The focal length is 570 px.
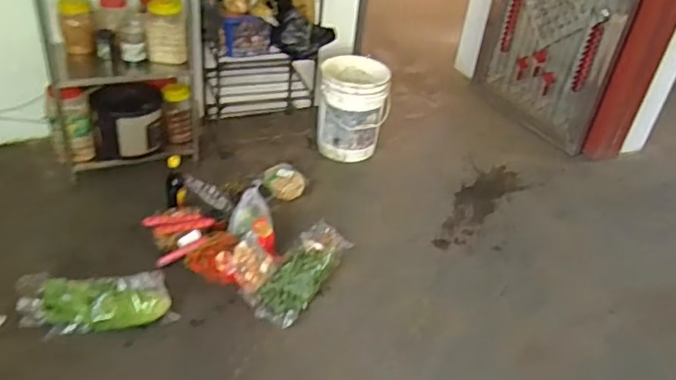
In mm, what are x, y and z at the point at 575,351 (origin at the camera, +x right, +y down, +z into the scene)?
(799, 545, 1926)

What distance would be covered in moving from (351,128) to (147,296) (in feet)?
3.66

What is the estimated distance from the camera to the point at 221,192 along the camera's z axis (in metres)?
2.12

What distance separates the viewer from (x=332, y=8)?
2606 mm

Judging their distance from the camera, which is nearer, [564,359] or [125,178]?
[564,359]

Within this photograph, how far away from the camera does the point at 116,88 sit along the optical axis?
2.15m

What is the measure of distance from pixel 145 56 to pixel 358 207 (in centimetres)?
97.7

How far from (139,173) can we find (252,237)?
55.6 centimetres

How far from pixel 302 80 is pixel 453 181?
801mm

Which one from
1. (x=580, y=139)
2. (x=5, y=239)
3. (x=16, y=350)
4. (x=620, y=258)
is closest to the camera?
(x=16, y=350)

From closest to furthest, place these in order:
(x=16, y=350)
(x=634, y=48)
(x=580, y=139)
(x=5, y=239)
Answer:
(x=16, y=350) < (x=5, y=239) < (x=634, y=48) < (x=580, y=139)

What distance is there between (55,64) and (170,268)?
3.059 ft

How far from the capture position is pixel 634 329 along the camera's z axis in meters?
1.95

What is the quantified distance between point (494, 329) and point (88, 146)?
1.57m

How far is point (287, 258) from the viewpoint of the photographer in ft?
6.02

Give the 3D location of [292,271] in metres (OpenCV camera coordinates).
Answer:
(-0.140, 0.255, 1.781)

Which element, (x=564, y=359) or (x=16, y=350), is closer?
(x=16, y=350)

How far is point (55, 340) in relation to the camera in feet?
5.26

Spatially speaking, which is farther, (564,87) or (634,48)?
(564,87)

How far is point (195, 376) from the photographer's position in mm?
1558

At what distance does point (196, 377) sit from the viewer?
1.56 metres

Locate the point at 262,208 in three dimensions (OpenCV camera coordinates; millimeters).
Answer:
(-259, 62, 1974)

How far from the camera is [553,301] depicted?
6.617 feet
